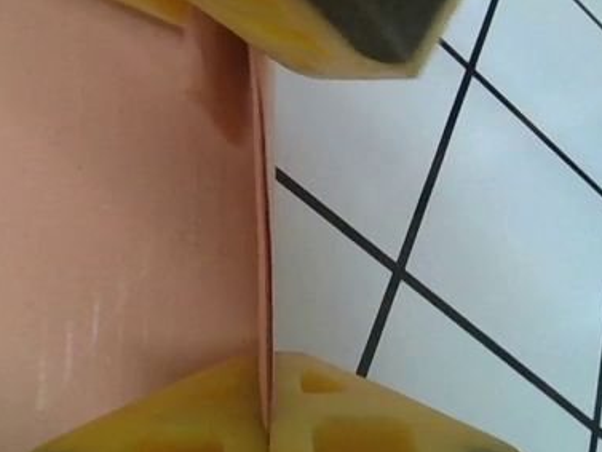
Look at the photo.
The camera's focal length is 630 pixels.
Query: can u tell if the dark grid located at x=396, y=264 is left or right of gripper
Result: Right.
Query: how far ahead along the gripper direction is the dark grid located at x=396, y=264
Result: Around 10 centimeters.
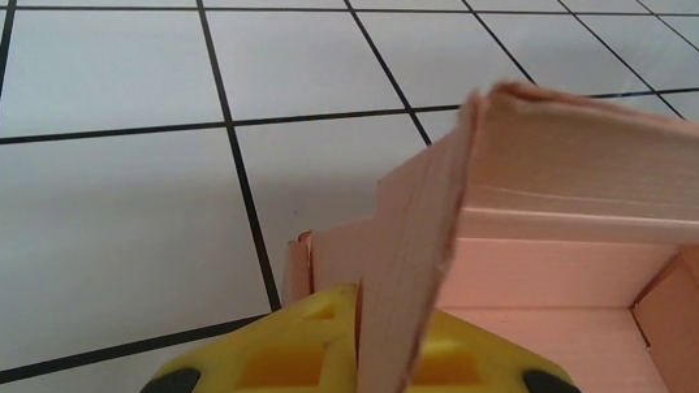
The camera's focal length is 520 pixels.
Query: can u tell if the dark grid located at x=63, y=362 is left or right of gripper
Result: Left.
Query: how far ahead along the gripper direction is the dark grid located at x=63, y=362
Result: Around 4 centimeters.
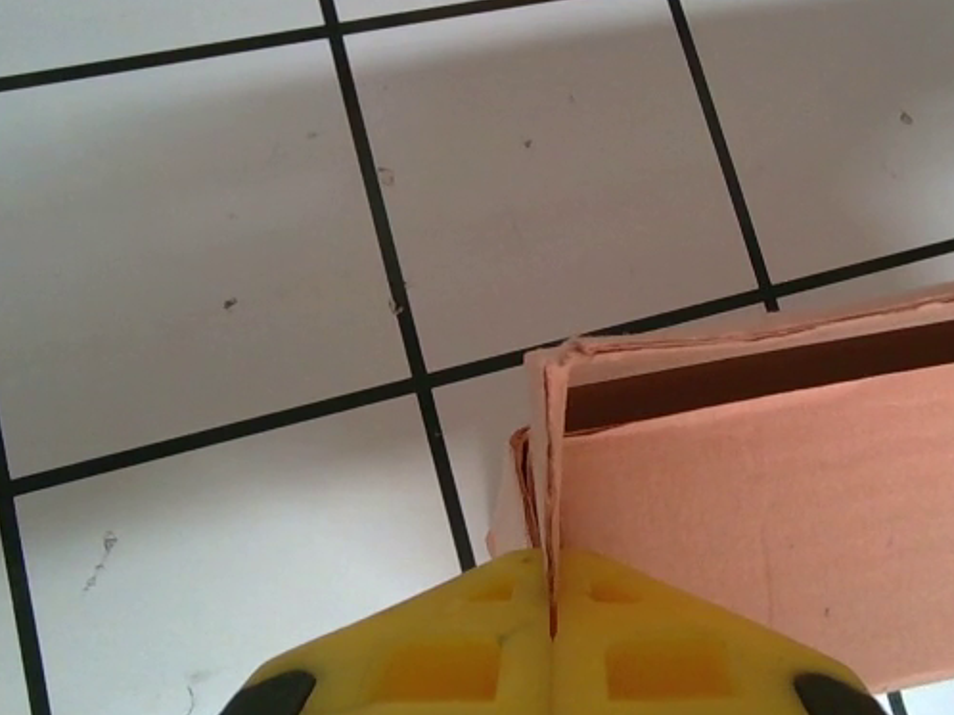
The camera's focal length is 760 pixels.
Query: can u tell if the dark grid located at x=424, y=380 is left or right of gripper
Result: Left.
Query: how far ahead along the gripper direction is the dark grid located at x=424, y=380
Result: Around 10 centimeters.
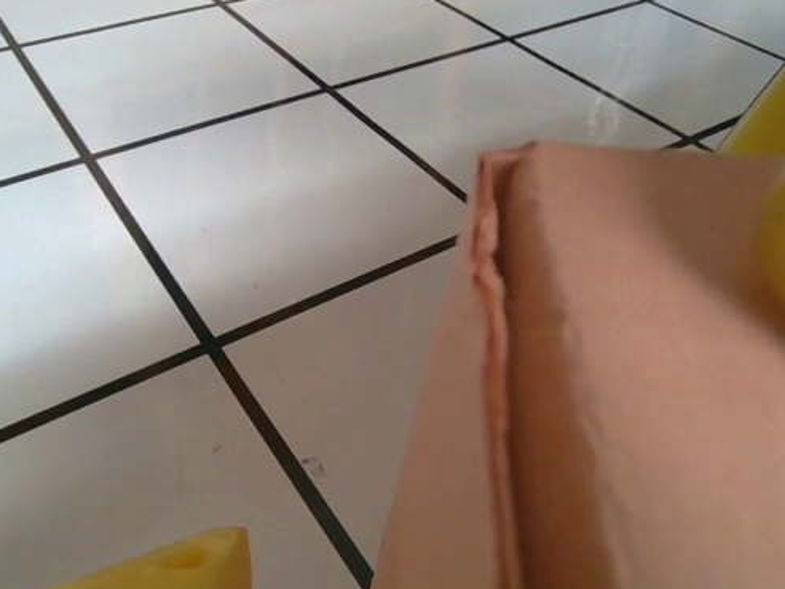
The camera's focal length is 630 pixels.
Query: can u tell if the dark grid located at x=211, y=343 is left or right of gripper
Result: Left.
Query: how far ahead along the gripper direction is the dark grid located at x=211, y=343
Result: Around 8 centimeters.
